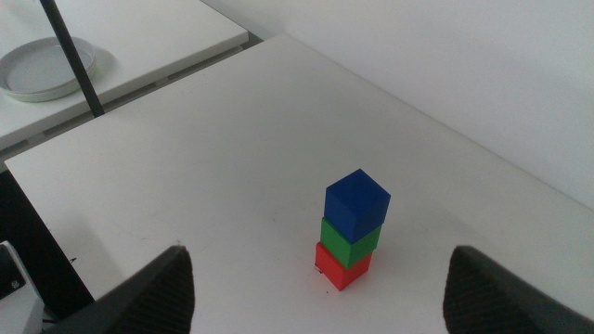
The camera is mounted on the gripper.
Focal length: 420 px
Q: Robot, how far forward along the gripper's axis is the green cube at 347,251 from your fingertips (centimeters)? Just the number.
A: 30.6
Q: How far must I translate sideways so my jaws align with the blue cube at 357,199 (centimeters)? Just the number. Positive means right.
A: 5.4
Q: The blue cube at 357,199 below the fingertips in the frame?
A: no
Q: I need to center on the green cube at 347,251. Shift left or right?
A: right
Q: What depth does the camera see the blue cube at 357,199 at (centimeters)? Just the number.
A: 43.2
